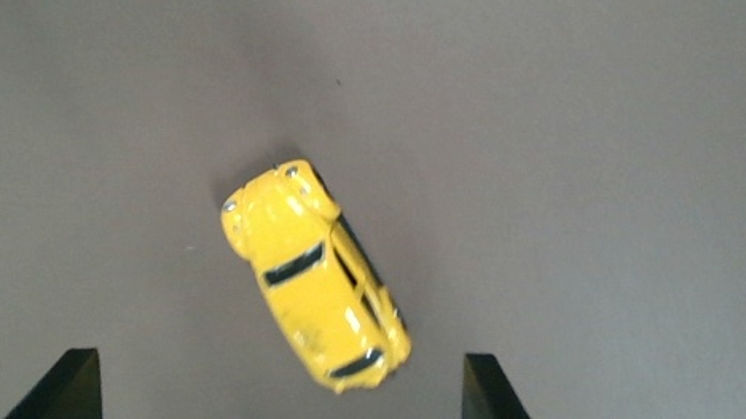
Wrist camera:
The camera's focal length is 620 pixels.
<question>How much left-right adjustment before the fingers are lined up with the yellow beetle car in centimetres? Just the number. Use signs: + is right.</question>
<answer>1.1</answer>
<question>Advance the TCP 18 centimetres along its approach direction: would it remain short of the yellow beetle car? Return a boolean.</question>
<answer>False</answer>
